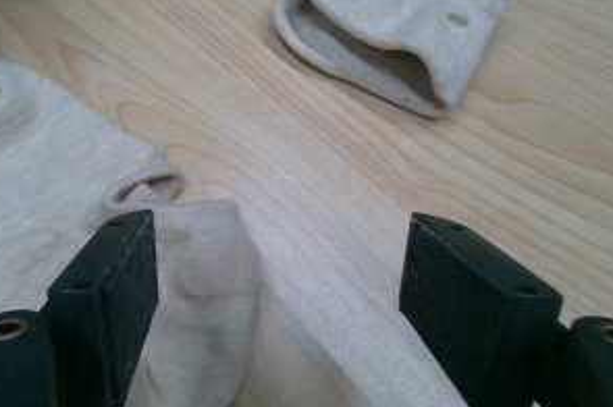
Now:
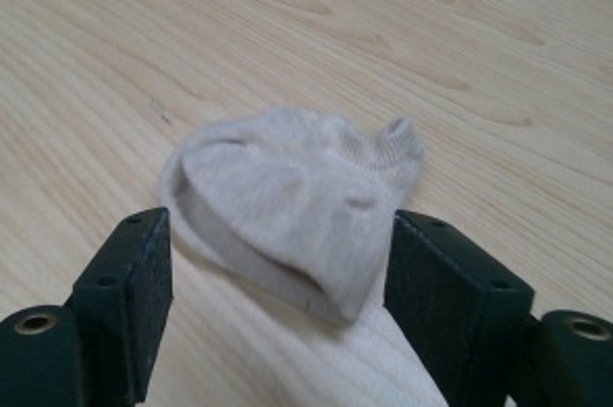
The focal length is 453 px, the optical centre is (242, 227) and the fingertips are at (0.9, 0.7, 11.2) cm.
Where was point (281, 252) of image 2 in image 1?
[393, 38]
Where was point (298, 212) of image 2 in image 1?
[402, 21]
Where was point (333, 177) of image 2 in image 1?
[432, 0]
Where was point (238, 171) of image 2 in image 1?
out of view
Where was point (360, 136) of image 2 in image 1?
out of view
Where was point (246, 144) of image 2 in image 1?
out of view
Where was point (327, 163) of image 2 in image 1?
out of view
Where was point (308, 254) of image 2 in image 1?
[417, 38]
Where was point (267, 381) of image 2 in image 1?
[371, 154]
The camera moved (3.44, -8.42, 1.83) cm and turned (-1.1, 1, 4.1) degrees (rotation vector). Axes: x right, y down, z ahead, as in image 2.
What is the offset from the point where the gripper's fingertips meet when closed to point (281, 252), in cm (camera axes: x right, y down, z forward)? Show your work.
In image 1: (393, 38)
Lens distortion: small
Without the rotation = (393, 38) rotated by (1.1, -1, -4.1) degrees = (371, 19)
Parallax in y = 19 - 252 = -233 px
Pixels from centre = 19 - 227 = -208 px
Depth = (focal length * move down - pixels from centre * move ahead) / parallax = (453 * (-8.42) - (-208) * 1.83) / (-233) = (-3814.26 - (-380.64)) / (-233) = -3433.62 / (-233) = 14.7 cm
Right of the camera = (x - centre x) * depth / focal length = (281 - 242) * 14.7 / 453 = 1.3 cm
Down from the camera = (y - centre y) * depth / focal length = (252 - 227) * 14.7 / 453 = 0.8 cm
Offset = (right, down, depth) - fingertips = (1.3, 0.8, 14.7) - (0.9, 0.7, 11.2) = (0.4, 0.1, 3.5) cm
Would closing now pinch that exact spot? no
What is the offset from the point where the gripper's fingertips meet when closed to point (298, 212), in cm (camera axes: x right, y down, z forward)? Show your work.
In image 1: (402, 21)
Lens distortion: small
Without the rotation = (402, 21) rotated by (1.1, -1, -4.1) degrees = (379, 1)
Parallax in y = 1 - 212 = -211 px
Pixels from centre = 1 - 227 = -226 px
Depth = (focal length * move down - pixels from centre * move ahead) / parallax = (453 * (-8.42) - (-226) * 1.83) / (-211) = (-3814.26 - (-413.58)) / (-211) = -3400.68 / (-211) = 16.1 cm
Right of the camera = (x - centre x) * depth / focal length = (298 - 242) * 16.1 / 453 = 2.0 cm
Down from the camera = (y - centre y) * depth / focal length = (212 - 227) * 16.1 / 453 = -0.5 cm
Offset = (right, down, depth) - fingertips = (2.0, -0.5, 16.1) - (0.9, 0.7, 11.2) = (1.1, -1.2, 4.9) cm
Would closing now pinch that exact spot? no
